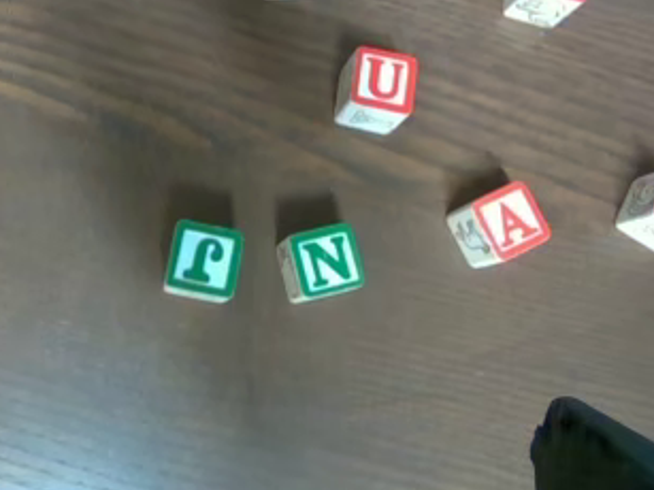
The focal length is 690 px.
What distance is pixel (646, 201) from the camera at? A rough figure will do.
37 cm
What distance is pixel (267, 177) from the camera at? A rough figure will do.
35 cm
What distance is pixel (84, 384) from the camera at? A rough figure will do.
31 cm
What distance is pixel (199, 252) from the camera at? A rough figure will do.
30 cm
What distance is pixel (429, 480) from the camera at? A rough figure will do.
34 cm
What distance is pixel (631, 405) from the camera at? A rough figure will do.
37 cm
